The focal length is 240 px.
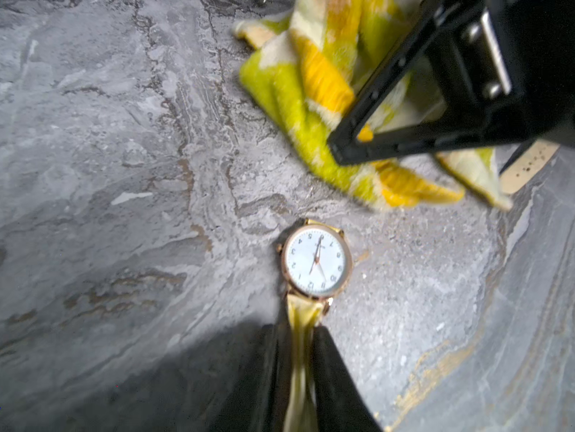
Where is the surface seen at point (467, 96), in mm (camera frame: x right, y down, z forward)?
(74, -46, 94)

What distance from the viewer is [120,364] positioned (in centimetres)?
9.0

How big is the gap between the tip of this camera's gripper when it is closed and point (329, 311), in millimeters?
19

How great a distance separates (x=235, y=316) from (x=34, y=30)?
168 mm

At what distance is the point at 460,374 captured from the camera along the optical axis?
0.110m

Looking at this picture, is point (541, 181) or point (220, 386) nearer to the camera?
point (220, 386)

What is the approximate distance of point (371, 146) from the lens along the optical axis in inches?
4.49

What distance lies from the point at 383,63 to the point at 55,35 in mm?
165

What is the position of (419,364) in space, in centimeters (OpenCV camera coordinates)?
(5.9, 6.2, 10.8)

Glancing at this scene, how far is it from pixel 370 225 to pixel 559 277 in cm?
12.3

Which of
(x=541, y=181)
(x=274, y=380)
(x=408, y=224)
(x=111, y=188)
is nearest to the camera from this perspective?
(x=274, y=380)

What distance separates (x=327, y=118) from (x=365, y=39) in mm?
47

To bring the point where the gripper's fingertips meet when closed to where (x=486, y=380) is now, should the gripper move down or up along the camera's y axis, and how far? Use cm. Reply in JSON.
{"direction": "down", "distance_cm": 2.6}

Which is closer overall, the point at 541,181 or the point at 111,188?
the point at 111,188

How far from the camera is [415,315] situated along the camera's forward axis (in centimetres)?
11.5

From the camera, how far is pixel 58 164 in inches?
4.17

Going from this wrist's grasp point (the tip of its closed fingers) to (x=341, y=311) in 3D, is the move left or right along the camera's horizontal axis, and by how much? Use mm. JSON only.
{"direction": "right", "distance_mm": 20}

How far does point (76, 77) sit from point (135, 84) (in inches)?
1.03

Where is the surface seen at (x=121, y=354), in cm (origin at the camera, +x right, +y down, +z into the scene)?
(-5.9, 4.6, 9.1)

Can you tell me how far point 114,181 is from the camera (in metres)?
0.108

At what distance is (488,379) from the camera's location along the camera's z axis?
11.2cm

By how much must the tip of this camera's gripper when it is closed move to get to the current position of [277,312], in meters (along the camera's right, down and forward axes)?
(-0.008, -0.008, 0.007)

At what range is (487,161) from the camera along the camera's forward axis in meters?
0.146

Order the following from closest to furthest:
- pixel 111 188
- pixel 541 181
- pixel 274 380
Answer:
pixel 274 380, pixel 111 188, pixel 541 181

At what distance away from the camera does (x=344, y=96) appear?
11.3cm

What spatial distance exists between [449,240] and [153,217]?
5.95 inches
